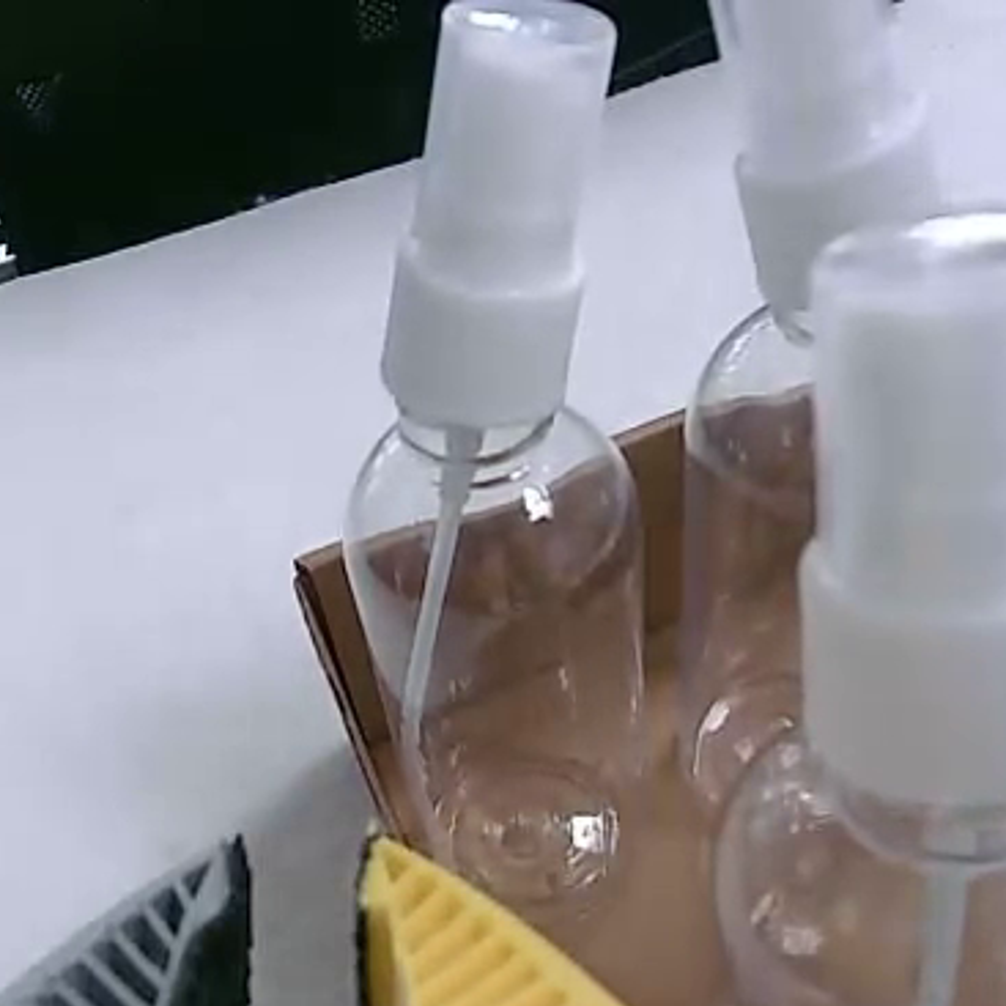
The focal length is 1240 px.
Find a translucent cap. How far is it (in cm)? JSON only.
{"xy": [958, 590], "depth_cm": 9.1}
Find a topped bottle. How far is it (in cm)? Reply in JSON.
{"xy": [837, 130], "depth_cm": 13.7}
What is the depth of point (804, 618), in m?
0.102
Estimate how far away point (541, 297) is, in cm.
13.6
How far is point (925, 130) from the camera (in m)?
0.140
